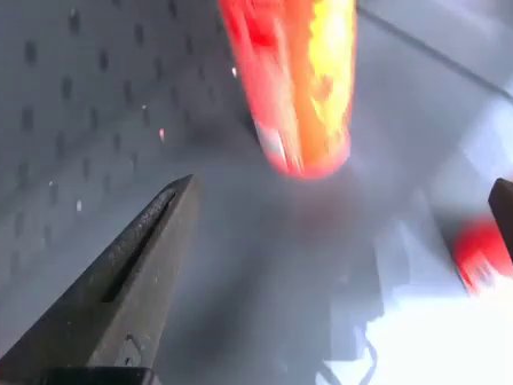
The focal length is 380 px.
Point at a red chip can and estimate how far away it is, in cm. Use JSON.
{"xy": [290, 34], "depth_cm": 17.4}
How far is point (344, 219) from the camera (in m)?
0.27
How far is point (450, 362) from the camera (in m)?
0.23
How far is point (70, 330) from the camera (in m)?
0.07
